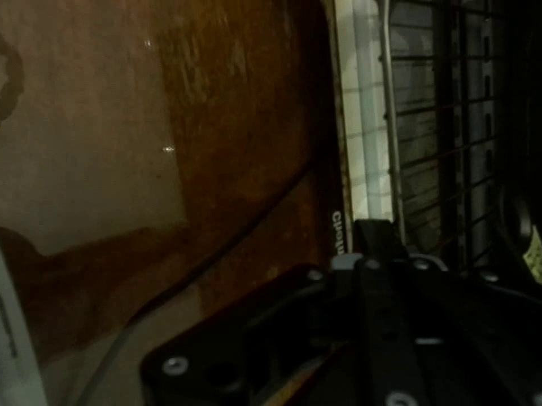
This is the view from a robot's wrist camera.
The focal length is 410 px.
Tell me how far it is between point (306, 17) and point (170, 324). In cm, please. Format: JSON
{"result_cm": 16.5}

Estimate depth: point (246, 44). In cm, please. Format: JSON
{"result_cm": 19.2}

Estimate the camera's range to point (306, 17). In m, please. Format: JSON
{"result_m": 0.215}

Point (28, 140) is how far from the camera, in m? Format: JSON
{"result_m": 0.139}

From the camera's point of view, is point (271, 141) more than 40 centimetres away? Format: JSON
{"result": false}

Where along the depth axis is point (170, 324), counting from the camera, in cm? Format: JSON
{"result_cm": 17.7}

